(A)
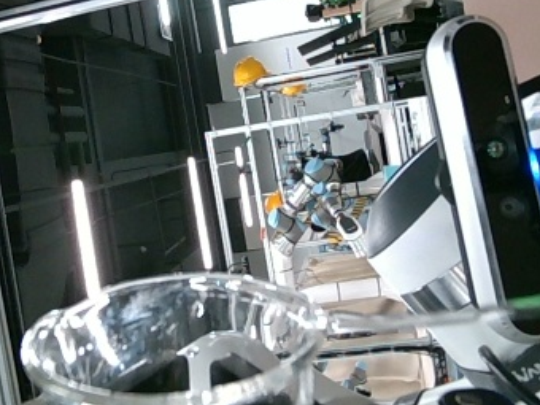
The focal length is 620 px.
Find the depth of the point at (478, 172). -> Approx. 18.5 cm
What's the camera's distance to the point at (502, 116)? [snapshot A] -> Approx. 18.3 cm
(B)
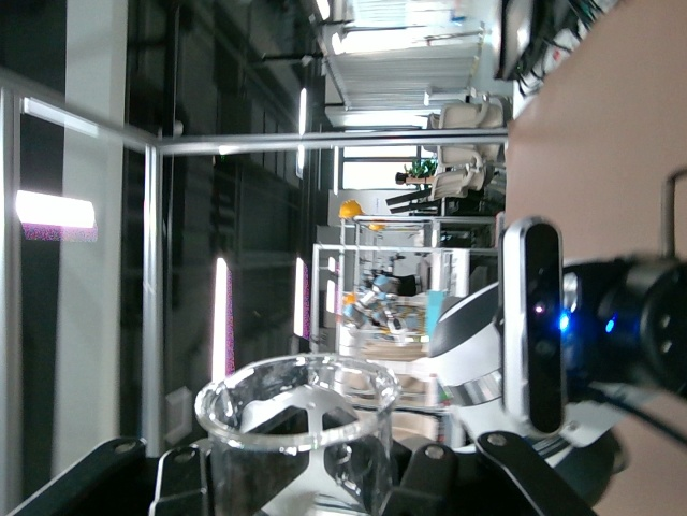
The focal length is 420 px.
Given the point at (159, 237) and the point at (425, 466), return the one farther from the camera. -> The point at (159, 237)
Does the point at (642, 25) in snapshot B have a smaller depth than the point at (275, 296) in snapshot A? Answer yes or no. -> No
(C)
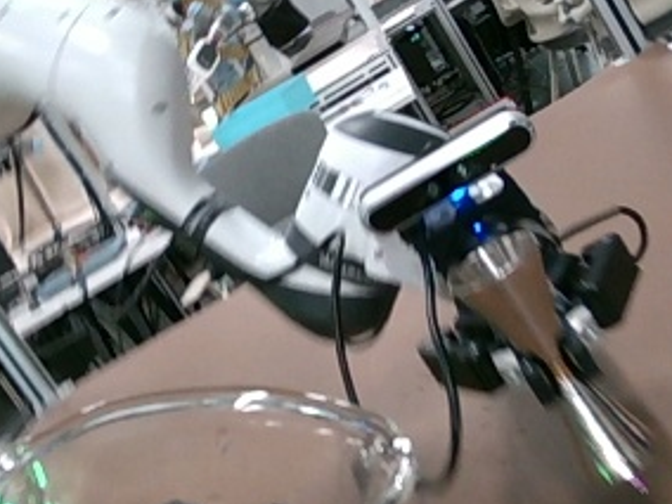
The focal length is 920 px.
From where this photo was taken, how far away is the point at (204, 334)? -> Approx. 144.8 cm
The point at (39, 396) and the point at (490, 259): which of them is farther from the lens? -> The point at (39, 396)
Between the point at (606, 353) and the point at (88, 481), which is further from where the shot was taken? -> The point at (606, 353)
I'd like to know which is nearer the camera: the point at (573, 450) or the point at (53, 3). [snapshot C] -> The point at (573, 450)
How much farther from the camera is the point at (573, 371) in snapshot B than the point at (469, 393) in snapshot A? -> 8.7 cm
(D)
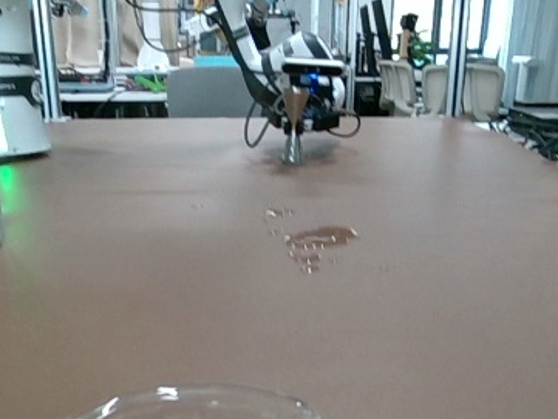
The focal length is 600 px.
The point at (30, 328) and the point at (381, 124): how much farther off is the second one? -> Approx. 118.9 cm
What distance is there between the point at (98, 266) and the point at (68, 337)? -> Approx. 14.5 cm
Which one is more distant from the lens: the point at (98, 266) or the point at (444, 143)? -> The point at (444, 143)
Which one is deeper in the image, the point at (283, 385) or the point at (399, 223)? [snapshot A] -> The point at (399, 223)
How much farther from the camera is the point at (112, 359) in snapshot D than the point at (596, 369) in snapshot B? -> 19.7 cm
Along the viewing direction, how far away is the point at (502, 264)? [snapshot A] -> Approx. 18.6 cm
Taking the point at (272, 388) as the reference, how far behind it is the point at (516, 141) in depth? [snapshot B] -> Approx. 99.0 cm
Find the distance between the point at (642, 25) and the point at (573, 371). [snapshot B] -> Approx. 54.9 cm
